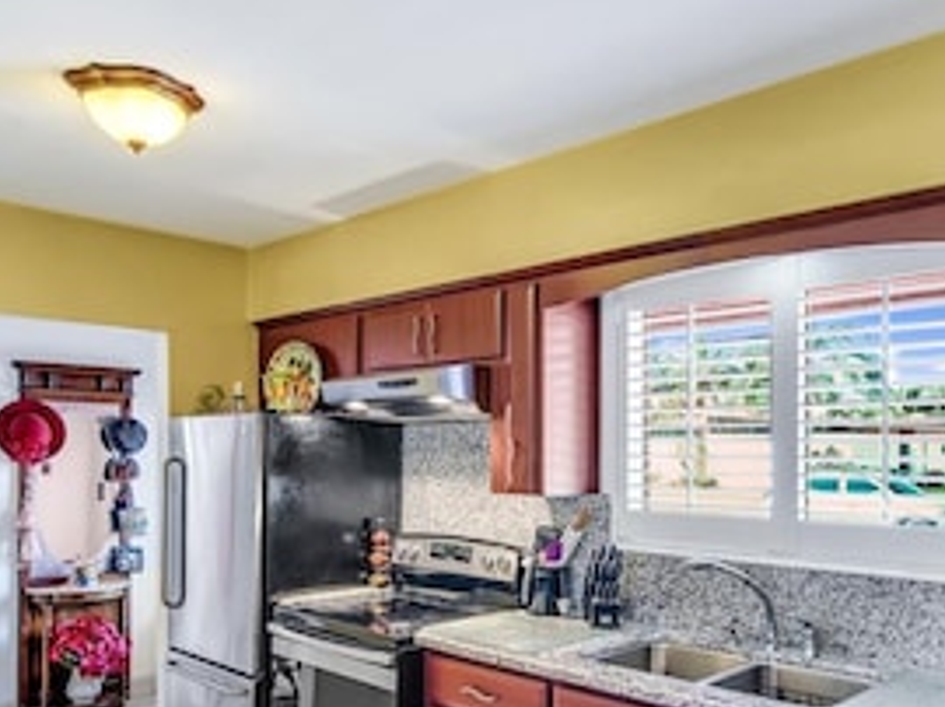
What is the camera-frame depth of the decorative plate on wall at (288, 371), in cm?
409.4
